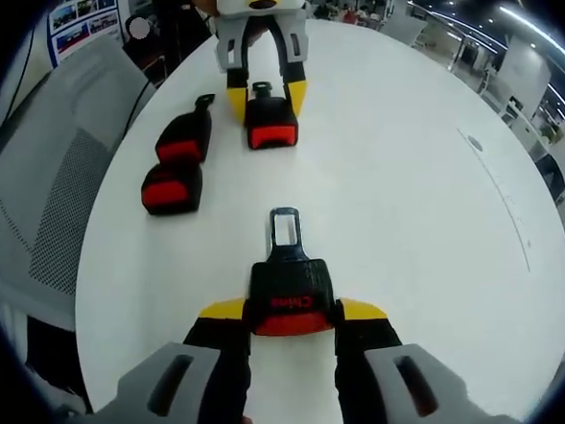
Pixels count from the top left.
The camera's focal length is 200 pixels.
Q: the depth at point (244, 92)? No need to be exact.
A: 19 cm
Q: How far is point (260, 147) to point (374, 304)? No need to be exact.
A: 18 cm
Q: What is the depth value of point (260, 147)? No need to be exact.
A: 20 cm
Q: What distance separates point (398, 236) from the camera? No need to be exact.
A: 16 cm
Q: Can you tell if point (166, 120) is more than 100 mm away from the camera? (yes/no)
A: yes
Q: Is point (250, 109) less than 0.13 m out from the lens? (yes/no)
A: no
